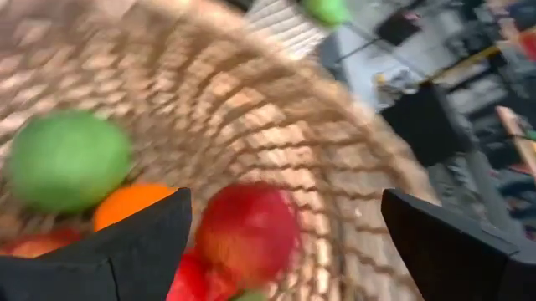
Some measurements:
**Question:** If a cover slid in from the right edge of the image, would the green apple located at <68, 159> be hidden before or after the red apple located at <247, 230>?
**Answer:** after

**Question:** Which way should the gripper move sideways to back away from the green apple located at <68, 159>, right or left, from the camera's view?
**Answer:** right

